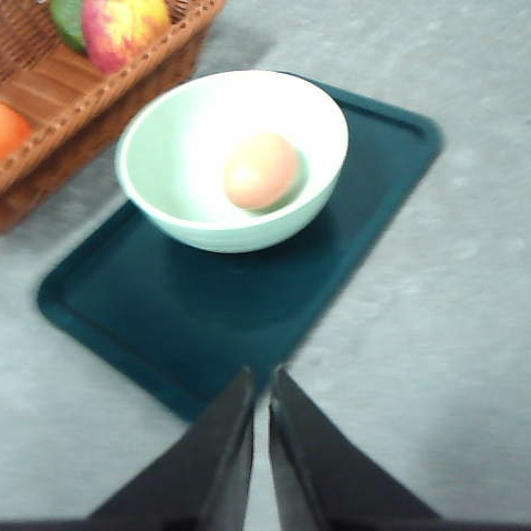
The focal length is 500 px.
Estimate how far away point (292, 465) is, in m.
0.08
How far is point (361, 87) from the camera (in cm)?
40.9
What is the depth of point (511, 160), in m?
0.35
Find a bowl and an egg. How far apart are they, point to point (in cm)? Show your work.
Bowl: pixel (176, 146), depth ≈ 33.3 cm
Egg: pixel (262, 166), depth ≈ 30.6 cm
Gap across the image ≈ 6.0 cm
Depth gap = 33.3 - 30.6 = 2.7 cm
Total distance = sqrt(gap across the image^2 + depth gap^2) = sqrt(6.0^2 + 2.7^2) = 6.6 cm
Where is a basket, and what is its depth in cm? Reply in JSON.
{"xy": [1, 52], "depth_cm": 43.6}
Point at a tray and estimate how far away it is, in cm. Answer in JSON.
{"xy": [176, 314], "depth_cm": 30.0}
